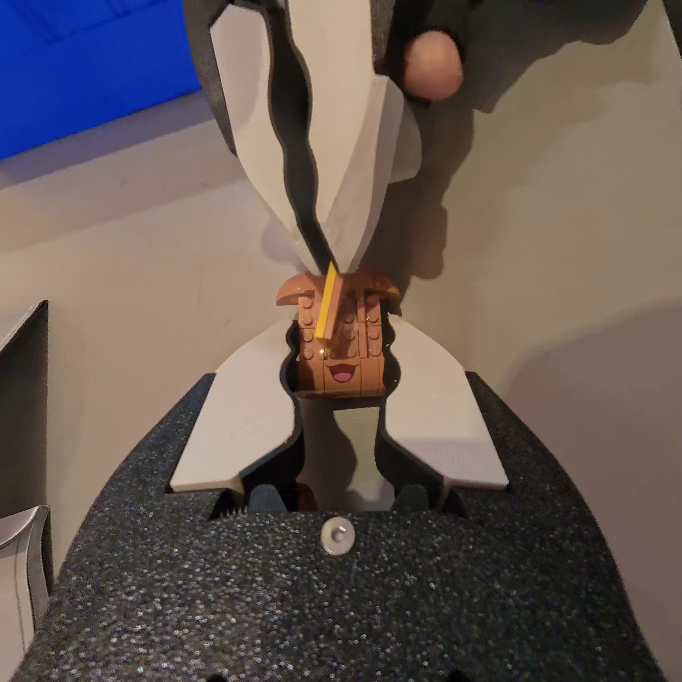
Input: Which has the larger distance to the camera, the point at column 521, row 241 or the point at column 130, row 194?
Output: point at column 130, row 194
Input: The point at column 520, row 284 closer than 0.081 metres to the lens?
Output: no
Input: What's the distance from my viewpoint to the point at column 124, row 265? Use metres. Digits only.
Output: 0.195
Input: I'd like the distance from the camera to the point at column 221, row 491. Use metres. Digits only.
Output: 0.061
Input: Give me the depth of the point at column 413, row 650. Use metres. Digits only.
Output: 0.038
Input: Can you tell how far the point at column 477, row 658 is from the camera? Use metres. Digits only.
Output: 0.038
